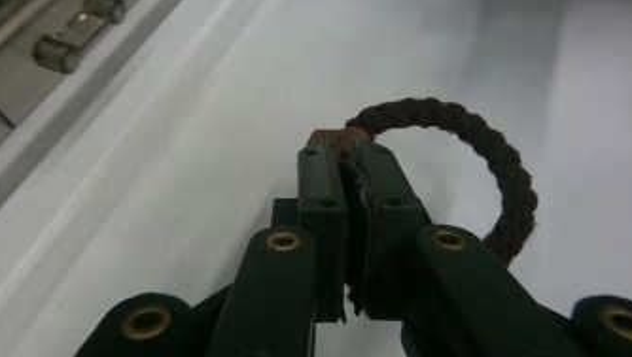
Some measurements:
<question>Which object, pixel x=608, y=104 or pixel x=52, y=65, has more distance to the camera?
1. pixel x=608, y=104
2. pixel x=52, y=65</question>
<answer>1. pixel x=608, y=104</answer>
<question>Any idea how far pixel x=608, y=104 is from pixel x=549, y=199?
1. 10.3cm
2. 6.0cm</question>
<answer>2. 6.0cm</answer>
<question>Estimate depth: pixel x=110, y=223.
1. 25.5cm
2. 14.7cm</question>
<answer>2. 14.7cm</answer>
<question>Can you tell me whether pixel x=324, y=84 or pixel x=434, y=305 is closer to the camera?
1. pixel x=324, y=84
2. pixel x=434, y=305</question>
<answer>2. pixel x=434, y=305</answer>
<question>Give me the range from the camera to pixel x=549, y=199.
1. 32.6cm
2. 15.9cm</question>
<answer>2. 15.9cm</answer>
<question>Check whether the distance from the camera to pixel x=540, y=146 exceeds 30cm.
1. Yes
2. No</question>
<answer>2. No</answer>
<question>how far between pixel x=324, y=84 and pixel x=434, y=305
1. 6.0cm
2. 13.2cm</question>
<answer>2. 13.2cm</answer>
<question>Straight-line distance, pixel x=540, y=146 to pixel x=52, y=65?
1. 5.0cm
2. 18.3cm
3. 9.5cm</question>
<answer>2. 18.3cm</answer>
